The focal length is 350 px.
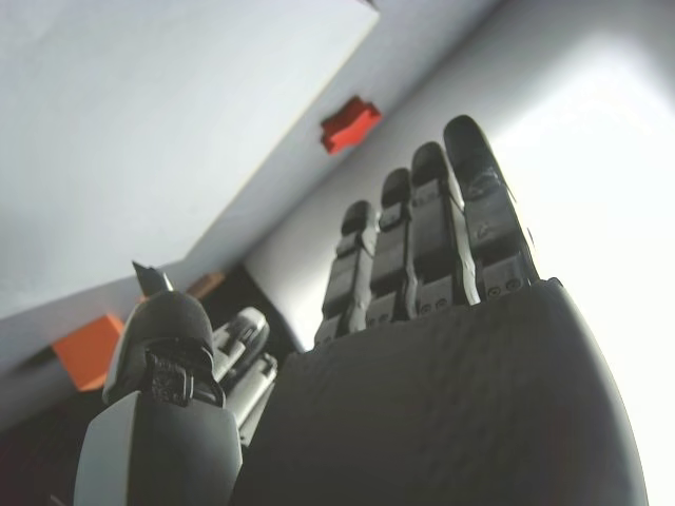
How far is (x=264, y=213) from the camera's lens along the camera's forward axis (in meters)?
0.434

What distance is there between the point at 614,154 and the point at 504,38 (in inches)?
6.87

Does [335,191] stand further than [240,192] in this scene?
Yes

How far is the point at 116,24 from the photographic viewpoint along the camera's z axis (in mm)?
118

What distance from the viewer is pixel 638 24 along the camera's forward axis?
339mm

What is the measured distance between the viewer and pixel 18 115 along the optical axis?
0.122 m

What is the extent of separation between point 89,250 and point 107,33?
0.171 m

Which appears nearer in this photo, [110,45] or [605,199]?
[110,45]

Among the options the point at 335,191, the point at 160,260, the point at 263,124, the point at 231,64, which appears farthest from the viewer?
the point at 335,191

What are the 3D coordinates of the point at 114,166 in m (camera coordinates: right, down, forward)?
(-0.130, -0.054, 0.182)

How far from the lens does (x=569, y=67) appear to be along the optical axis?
364mm

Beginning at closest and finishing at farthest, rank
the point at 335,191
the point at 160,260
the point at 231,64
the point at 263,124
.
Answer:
the point at 231,64 < the point at 263,124 < the point at 160,260 < the point at 335,191

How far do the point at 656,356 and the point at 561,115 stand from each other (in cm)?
31.6

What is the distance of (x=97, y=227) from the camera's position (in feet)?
0.721

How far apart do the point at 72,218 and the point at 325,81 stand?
18.5 cm

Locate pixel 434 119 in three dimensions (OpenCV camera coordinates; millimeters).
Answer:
(87, -179, 415)

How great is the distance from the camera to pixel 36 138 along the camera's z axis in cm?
13.6

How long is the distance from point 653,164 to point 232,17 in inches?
17.05

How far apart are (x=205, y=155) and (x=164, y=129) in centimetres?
5.0

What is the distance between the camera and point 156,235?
0.945 feet

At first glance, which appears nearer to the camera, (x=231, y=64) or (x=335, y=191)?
(x=231, y=64)

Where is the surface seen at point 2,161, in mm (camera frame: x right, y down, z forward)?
(-143, -43, 134)

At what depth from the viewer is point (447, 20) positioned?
30.0 cm
